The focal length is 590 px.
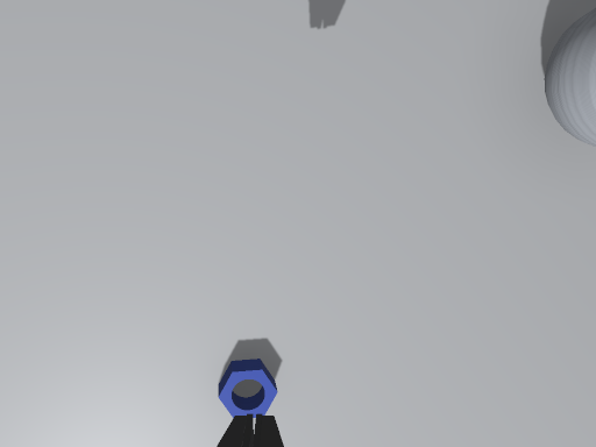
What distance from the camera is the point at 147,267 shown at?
286 mm

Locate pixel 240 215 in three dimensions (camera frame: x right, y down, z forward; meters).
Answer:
(-0.028, -0.004, 0.288)

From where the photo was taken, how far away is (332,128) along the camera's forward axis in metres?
0.29

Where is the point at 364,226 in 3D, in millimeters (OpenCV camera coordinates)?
(34, 1, 298)

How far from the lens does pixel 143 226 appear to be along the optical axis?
0.28 metres

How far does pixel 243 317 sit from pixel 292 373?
0.04 meters

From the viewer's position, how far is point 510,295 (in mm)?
318

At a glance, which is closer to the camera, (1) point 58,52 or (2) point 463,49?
(1) point 58,52

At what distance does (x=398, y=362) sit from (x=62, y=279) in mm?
178

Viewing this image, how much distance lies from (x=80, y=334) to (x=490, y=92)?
23.7 cm

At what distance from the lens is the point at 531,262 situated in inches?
12.43

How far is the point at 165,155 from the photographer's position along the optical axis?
27.7cm

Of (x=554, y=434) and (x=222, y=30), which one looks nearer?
(x=222, y=30)

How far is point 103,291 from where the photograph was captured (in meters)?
0.28

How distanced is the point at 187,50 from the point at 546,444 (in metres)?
0.29

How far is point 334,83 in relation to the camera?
0.926 ft

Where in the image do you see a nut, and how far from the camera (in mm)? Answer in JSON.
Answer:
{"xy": [252, 402], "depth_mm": 301}
